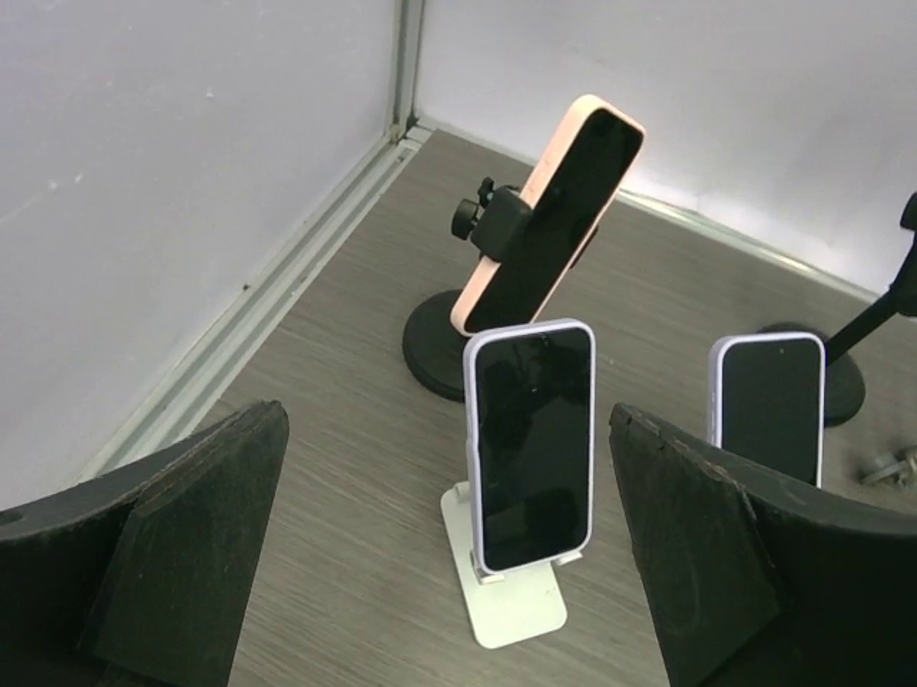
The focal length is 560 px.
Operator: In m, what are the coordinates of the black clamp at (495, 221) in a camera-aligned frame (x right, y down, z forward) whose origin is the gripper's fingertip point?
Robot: (0.022, -0.085, 0.151)
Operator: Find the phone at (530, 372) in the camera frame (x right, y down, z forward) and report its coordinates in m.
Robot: (0.038, 0.014, 0.301)
